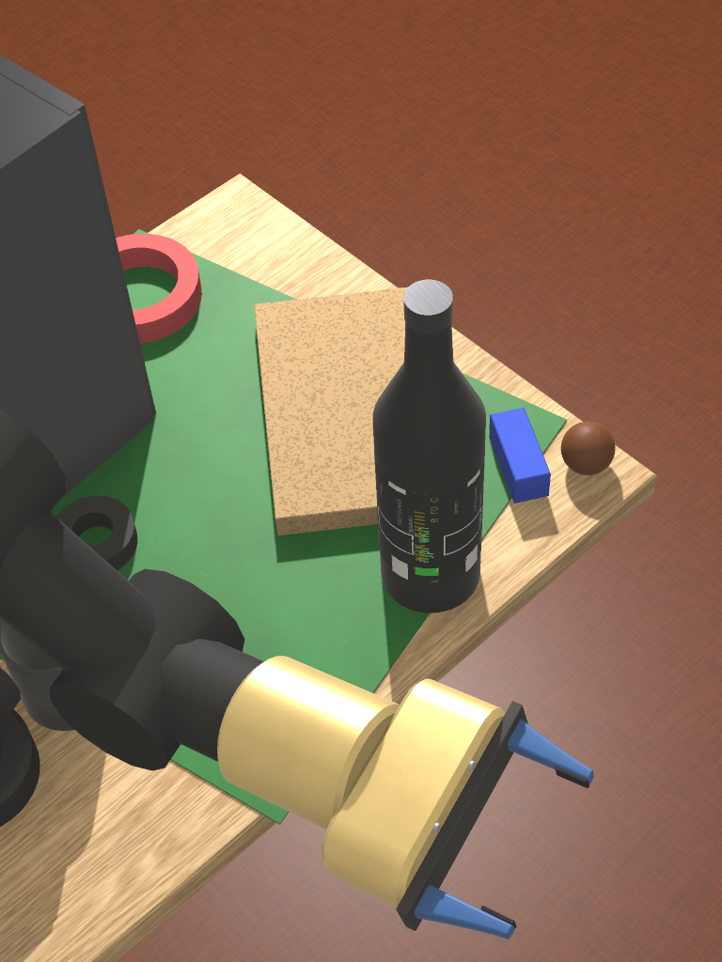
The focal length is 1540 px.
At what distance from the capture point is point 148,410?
4.144 ft

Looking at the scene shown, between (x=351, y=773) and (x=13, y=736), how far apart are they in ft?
1.396

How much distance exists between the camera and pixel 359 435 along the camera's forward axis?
1.229 metres

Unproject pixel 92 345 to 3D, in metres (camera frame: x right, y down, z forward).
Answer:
(-0.203, -0.103, 1.160)

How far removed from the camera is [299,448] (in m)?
1.223

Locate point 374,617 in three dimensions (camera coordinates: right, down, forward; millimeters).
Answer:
(10, 103, 1153)

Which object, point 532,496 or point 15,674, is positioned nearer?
point 15,674

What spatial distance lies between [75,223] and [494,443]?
37.8 cm

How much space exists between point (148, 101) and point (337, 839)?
7.808 ft

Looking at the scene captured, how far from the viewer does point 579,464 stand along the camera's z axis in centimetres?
120.2

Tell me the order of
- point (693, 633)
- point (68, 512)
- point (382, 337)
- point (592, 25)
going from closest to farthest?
point (68, 512), point (382, 337), point (693, 633), point (592, 25)

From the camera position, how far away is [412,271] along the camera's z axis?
258.9cm

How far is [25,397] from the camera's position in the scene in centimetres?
113.0

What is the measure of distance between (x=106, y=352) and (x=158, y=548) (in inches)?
6.17

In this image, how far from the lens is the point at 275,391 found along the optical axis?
4.136ft

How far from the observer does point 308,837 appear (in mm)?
1983

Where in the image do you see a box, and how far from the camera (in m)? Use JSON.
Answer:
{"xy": [326, 402], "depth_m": 1.251}

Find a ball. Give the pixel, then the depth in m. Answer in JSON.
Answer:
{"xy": [588, 448], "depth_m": 1.195}

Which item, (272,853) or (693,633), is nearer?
(272,853)
